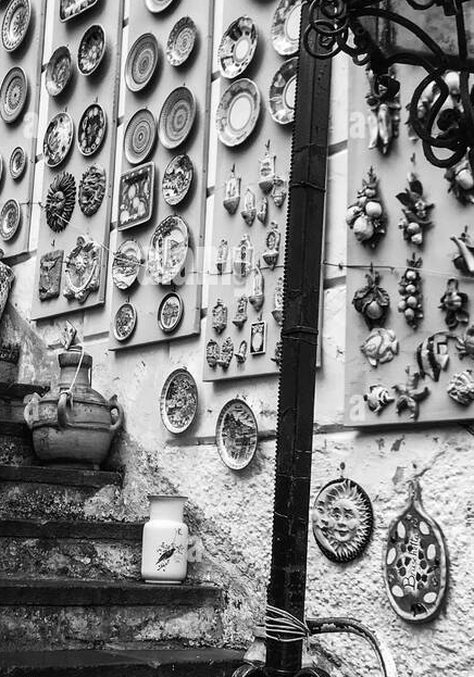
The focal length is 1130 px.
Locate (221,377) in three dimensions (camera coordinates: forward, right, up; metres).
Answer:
(4.14, -0.06, -0.14)

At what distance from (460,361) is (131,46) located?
8.15ft

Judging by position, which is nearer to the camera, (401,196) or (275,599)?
(275,599)

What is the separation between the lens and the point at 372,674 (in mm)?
3452

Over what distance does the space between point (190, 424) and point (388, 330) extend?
1.07 metres

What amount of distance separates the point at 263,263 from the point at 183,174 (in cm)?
71

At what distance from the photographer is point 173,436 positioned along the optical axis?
14.3 ft

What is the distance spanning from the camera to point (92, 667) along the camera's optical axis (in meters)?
3.14

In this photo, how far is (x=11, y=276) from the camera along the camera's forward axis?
556cm

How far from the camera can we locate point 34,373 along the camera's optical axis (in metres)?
5.25

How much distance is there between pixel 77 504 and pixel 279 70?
5.97 ft

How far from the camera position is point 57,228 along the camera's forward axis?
530 cm

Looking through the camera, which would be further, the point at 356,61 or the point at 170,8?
the point at 170,8

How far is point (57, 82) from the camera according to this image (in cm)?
548

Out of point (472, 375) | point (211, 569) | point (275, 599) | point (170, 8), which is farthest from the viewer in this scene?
point (170, 8)

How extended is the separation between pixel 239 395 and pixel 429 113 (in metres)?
2.27

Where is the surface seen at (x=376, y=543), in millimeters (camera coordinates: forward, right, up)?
(3463, 423, -624)

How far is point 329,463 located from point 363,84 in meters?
1.25

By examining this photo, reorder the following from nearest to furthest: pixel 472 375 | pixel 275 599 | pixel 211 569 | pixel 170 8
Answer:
pixel 275 599 → pixel 472 375 → pixel 211 569 → pixel 170 8

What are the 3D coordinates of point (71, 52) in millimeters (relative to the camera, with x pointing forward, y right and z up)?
(5450, -807, 1393)

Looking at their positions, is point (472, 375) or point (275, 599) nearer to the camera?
point (275, 599)

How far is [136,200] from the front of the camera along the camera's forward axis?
4.76 m

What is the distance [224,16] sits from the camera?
14.7 ft
